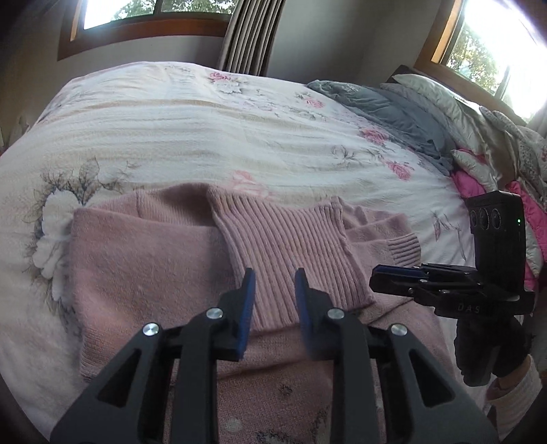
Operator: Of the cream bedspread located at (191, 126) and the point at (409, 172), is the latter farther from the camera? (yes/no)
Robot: yes
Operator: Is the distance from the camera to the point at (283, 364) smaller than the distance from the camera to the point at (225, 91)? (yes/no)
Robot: yes
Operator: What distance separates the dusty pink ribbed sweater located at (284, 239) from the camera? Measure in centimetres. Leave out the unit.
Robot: 19.8
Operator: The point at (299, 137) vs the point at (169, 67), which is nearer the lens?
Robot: point at (299, 137)
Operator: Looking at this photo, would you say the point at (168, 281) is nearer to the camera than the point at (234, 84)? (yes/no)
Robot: yes
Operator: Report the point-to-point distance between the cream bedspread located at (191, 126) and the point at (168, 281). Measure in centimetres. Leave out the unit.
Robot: 27.0
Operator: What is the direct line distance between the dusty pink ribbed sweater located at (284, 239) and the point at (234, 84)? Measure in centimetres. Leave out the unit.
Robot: 73.4
